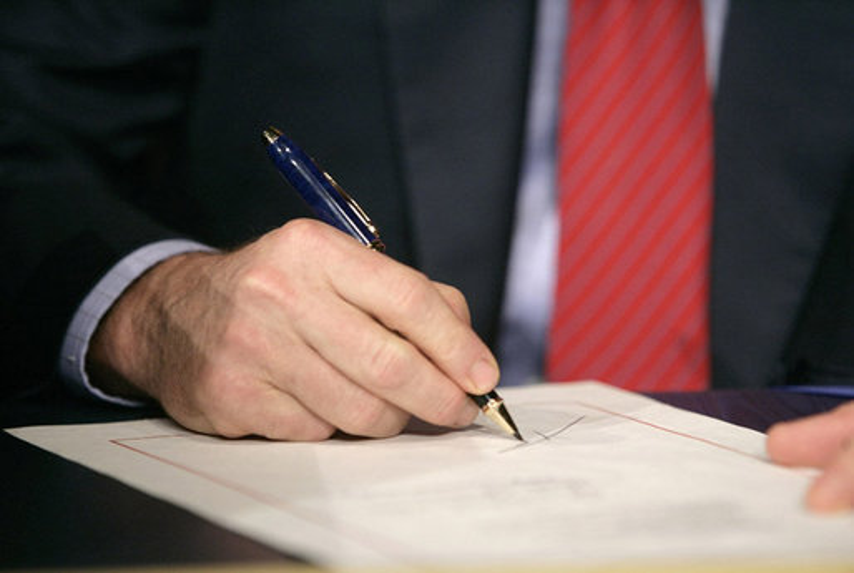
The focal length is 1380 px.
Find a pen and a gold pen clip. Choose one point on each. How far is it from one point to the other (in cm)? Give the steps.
Pen: pixel (354, 228), depth: about 45.6 cm
Gold pen clip: pixel (359, 215), depth: about 45.6 cm
Offset in the image plane: about 0.5 cm
Depth offset = 45.6 - 45.6 = 0.0 cm
Distance = sqrt(offset in the image plane^2 + depth offset^2) = sqrt(0.5^2 + 0.0^2) = 0.5 cm
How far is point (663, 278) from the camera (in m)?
0.631
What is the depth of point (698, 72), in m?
0.640
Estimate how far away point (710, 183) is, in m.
0.643
